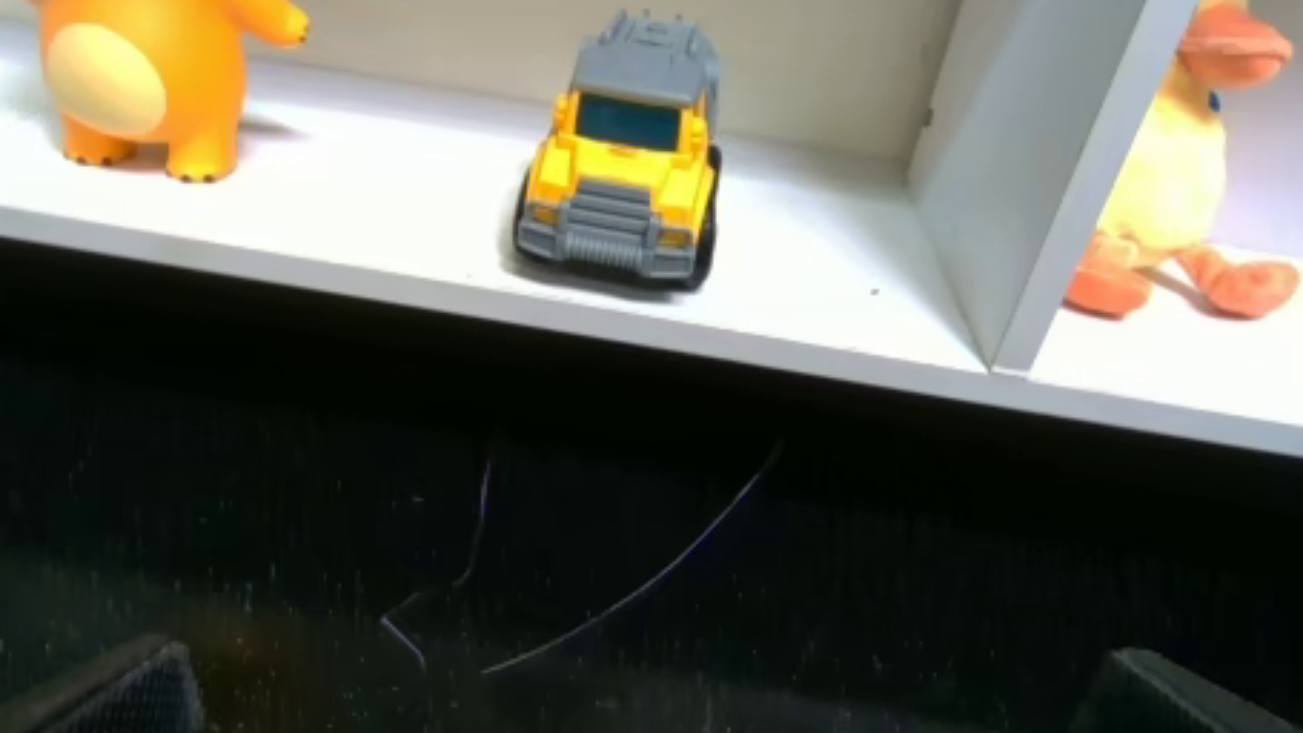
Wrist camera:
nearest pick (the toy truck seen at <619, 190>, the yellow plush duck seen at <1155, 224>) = The toy truck.
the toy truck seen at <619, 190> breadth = 0.055 meters.
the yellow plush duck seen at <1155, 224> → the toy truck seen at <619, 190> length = 0.203 meters.
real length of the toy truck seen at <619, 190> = 0.083 meters.
